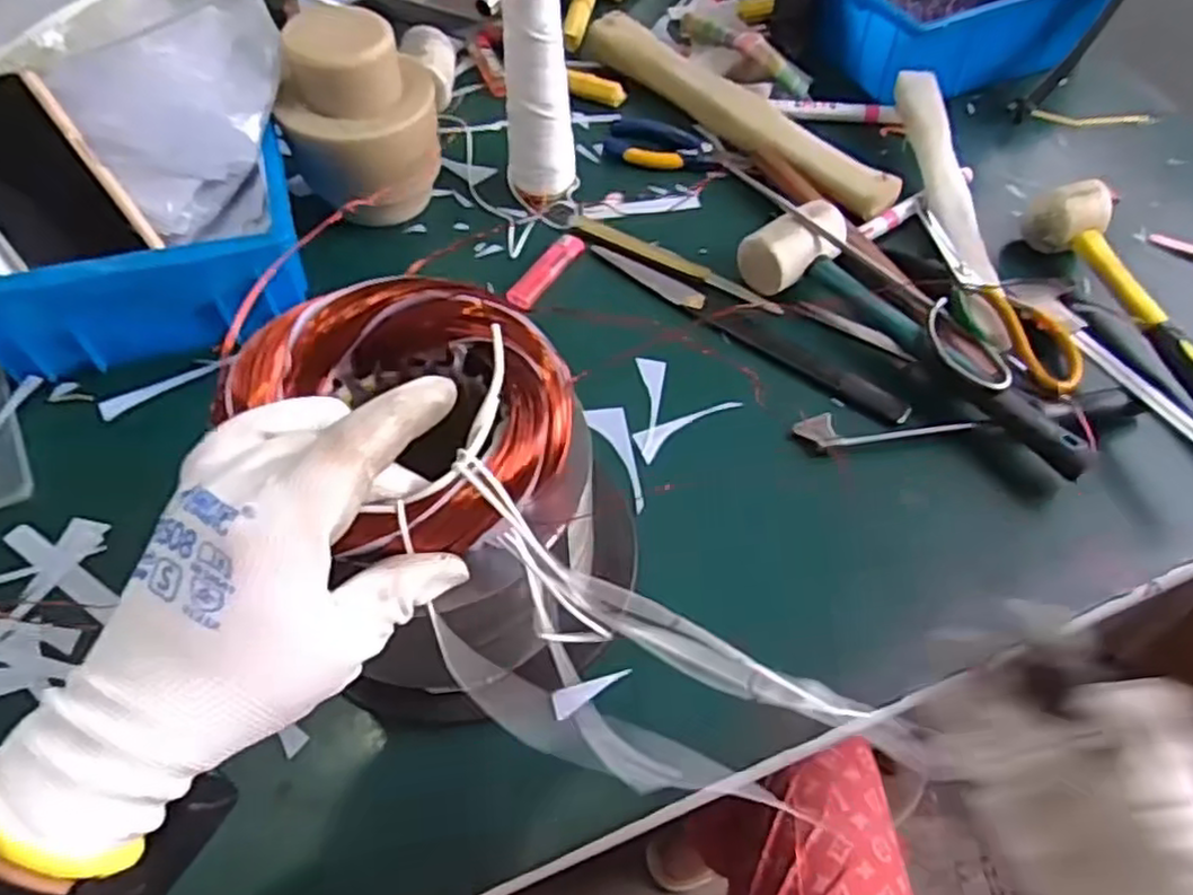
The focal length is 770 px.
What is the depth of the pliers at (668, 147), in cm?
66.6
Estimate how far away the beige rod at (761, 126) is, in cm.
68.3
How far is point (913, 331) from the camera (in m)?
0.53
